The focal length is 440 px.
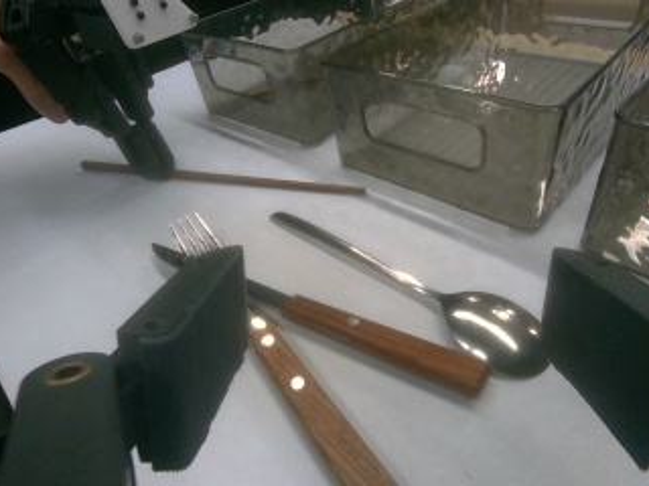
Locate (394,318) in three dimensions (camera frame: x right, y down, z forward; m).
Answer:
(0.035, 0.037, 0.215)

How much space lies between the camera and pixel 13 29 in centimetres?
25.7

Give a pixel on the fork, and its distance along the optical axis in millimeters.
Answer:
[193,235], 291 millimeters

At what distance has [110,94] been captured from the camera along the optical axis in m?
0.312

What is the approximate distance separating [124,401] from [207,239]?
227 millimetres

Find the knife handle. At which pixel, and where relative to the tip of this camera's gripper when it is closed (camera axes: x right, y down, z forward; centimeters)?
(382, 343), offset (0.9, 3.7, 7.9)

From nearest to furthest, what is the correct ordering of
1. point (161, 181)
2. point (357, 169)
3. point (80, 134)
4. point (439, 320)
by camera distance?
point (439, 320) < point (357, 169) < point (161, 181) < point (80, 134)

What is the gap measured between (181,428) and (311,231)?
0.206 m

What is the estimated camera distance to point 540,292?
211 millimetres

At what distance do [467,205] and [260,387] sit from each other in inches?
6.08

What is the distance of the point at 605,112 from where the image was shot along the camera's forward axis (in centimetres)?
24.5

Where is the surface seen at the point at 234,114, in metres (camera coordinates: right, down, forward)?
(-0.081, -0.116, 0.404)

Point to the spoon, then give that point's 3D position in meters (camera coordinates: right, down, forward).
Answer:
(473, 320), at (0.071, 0.037, 0.204)

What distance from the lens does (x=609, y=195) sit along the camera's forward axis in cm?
19.3

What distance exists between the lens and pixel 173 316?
7.0cm

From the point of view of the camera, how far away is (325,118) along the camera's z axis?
346mm

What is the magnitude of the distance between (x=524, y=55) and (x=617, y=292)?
1.396 ft

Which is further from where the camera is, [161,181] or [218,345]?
[161,181]

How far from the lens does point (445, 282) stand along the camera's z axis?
227 millimetres

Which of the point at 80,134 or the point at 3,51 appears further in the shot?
the point at 80,134
